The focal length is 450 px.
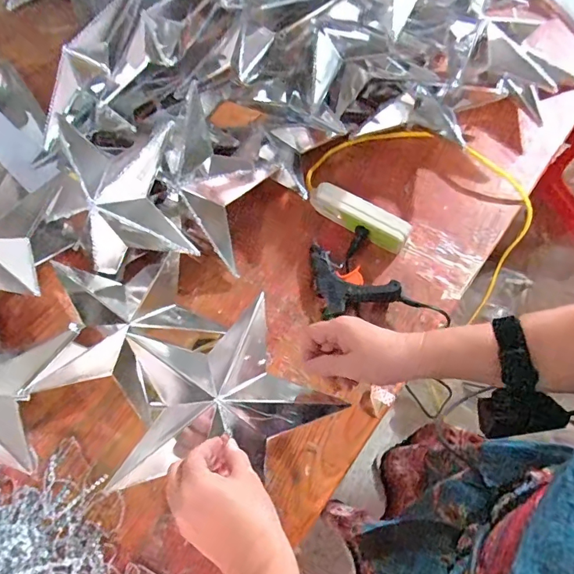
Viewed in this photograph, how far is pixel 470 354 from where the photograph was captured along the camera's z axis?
0.389m

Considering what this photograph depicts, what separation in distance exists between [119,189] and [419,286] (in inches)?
16.33

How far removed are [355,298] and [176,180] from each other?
0.925 ft

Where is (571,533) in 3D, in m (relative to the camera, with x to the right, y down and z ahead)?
(0.134, 0.116, 0.209)

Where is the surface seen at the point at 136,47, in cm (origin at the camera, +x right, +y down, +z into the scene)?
(-21.8, -34.7, 64.5)

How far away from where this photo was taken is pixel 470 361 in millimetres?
388

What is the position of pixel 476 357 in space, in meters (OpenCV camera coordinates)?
(0.165, 0.061, 0.387)

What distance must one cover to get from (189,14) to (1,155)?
39.7 centimetres

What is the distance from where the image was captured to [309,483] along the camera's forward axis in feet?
1.656

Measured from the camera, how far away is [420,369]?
0.398 metres

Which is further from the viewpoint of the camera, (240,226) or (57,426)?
(240,226)

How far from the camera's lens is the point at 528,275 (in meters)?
1.205

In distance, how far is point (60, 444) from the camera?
1.744 feet

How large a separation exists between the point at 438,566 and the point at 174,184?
0.504 metres

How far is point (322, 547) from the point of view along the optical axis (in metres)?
1.102

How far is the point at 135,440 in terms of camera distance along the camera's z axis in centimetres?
53.6

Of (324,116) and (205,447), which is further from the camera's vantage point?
(324,116)

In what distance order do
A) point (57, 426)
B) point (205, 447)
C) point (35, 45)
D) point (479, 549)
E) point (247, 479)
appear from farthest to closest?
point (35, 45)
point (57, 426)
point (205, 447)
point (247, 479)
point (479, 549)

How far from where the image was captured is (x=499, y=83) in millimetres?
692

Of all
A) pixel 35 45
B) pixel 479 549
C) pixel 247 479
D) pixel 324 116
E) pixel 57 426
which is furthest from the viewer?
pixel 35 45

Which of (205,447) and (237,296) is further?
(237,296)

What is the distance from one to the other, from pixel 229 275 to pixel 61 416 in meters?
0.276

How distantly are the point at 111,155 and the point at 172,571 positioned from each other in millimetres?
509
